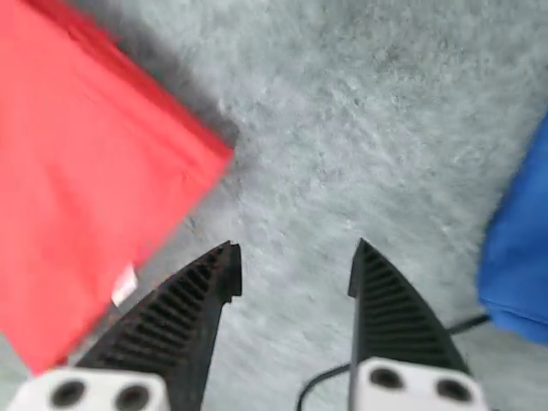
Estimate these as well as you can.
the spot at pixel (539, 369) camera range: 7.5 in
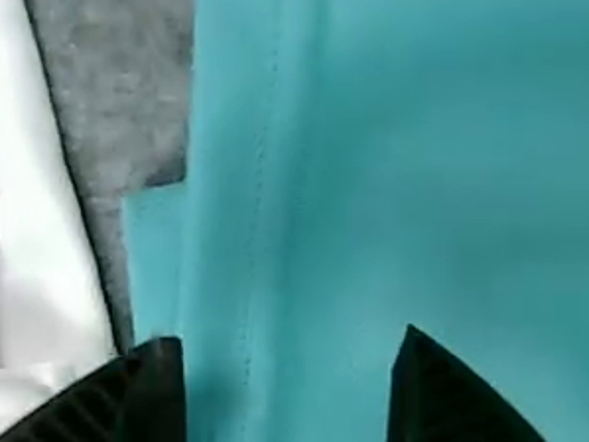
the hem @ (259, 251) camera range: 6.0 in
